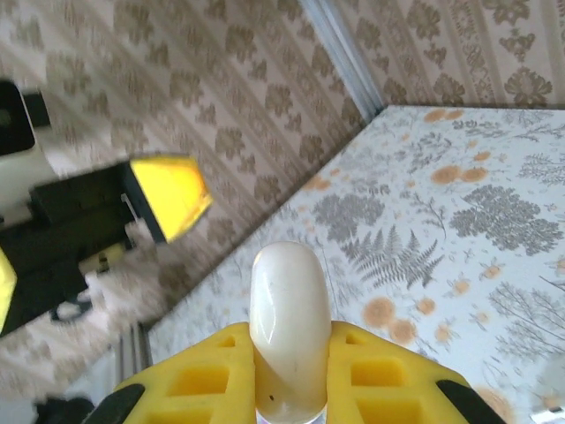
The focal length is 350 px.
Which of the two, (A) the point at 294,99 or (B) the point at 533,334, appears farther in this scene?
(A) the point at 294,99

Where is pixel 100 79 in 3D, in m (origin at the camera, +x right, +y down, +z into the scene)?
(-0.325, -0.231, 0.599)

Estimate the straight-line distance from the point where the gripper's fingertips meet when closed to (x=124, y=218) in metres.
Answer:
0.183

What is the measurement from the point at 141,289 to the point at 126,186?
57.2 cm

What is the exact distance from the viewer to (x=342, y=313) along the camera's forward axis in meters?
0.446

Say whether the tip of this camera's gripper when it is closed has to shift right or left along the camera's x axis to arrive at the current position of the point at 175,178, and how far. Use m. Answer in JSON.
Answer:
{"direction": "left", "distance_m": 0.065}

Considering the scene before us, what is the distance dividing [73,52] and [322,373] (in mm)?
691

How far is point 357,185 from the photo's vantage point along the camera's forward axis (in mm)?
628

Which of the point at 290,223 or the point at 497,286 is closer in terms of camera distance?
the point at 497,286

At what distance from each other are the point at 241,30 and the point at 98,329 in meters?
0.675

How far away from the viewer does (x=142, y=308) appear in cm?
74.4

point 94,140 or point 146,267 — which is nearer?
point 94,140

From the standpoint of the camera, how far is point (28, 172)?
0.204 meters

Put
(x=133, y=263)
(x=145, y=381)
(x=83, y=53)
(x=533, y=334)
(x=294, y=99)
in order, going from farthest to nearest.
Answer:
(x=294, y=99), (x=133, y=263), (x=83, y=53), (x=533, y=334), (x=145, y=381)

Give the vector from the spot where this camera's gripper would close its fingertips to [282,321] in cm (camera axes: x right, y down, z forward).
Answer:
(-0.2, -1.1, -1.6)

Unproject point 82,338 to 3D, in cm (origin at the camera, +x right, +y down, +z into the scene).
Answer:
(-41.8, 26.2, 70.5)

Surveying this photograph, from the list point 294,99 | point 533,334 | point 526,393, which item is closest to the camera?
point 526,393

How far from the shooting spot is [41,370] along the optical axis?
685 millimetres

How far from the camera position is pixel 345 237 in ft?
1.796

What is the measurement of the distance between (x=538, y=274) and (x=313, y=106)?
57.1 centimetres

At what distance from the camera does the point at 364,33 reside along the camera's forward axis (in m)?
0.701

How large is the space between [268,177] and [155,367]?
728 millimetres

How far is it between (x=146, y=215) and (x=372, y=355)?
19.6 cm

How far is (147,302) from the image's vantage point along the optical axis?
2.447 ft

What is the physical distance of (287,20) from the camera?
2.325 feet

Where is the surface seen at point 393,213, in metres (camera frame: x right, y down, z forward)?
(0.164, 0.002, 0.522)

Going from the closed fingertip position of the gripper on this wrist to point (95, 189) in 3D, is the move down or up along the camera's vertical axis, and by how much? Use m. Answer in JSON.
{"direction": "up", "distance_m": 0.050}
